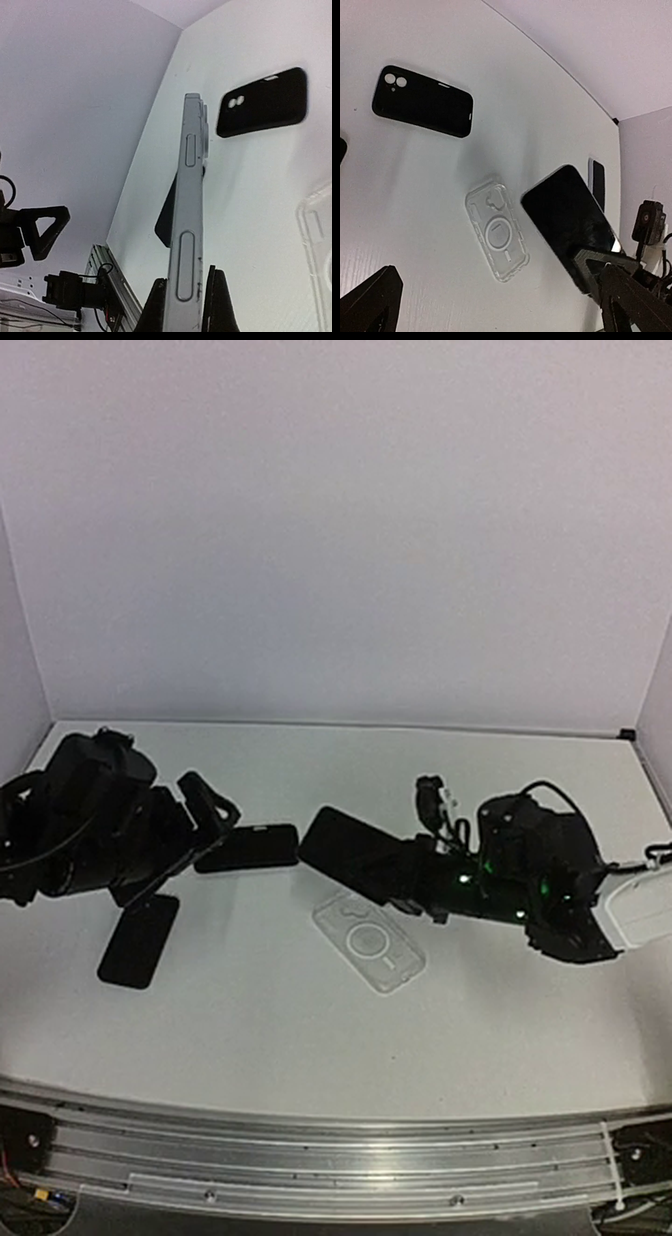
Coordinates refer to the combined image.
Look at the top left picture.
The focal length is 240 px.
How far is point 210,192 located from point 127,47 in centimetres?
53.6

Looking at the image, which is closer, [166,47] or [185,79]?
[185,79]

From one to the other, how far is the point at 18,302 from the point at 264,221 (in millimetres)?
766

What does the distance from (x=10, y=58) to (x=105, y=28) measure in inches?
11.40

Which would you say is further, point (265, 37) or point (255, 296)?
point (265, 37)

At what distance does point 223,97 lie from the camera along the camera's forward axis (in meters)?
0.364

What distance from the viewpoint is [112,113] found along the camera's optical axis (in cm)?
65.9

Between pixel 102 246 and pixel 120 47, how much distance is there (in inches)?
23.64

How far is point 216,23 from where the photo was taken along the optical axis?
0.496m

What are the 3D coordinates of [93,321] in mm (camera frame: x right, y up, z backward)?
(-212, -445, -564)

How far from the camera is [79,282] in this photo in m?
0.465

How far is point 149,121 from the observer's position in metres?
0.665

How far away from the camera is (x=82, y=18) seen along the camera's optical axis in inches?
22.73

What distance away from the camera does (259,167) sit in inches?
10.67

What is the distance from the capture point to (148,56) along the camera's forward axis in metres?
0.683

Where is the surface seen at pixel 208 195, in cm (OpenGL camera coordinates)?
(6.2, -4.3, -34.1)

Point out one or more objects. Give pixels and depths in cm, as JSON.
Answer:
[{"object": "phone", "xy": [192, 173], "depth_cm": 9.4}]

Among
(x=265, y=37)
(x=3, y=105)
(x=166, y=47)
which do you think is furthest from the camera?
(x=166, y=47)
